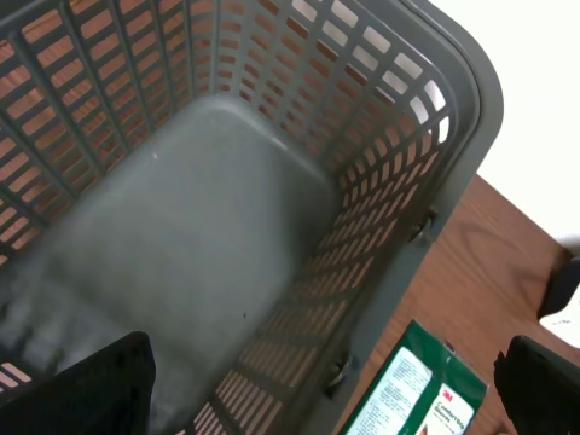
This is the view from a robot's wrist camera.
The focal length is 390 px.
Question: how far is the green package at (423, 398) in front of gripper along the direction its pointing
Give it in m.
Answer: 0.265

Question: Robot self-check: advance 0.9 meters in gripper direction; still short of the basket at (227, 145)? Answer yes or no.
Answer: No

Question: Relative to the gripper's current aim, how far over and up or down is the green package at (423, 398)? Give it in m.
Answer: right: 0.113 / down: 0.340

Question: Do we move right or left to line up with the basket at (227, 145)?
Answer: left

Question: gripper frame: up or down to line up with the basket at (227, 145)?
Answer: down

